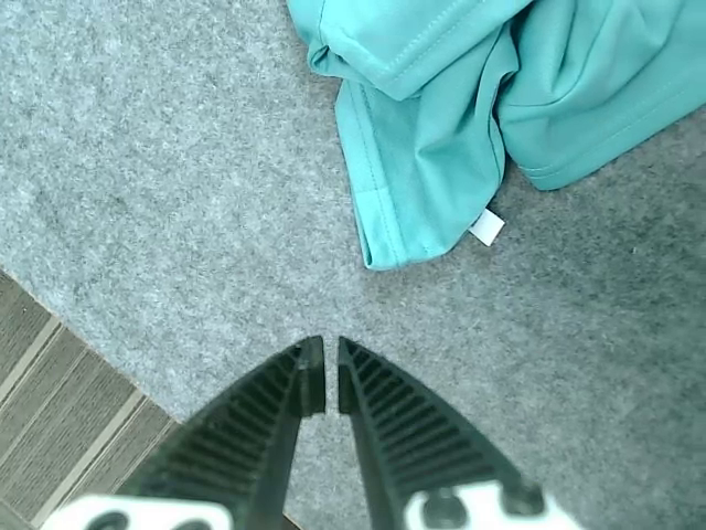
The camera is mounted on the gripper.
Q1. Could you estimate how far the teal shirt located at (463, 98) is from the camera?
A1. Approximately 21.2 centimeters

Q2. Depth of the surface at (51, 473) from the viewer?
A2. Approximately 111.3 centimeters

Q3. How far does the surface at (68, 165) lie from the point of view of this shot?
A3. Approximately 27.3 centimeters

Q4. Estimate the real-world distance between the surface at (157, 126) and the teal shirt located at (463, 98).
A4. Approximately 15.9 centimeters

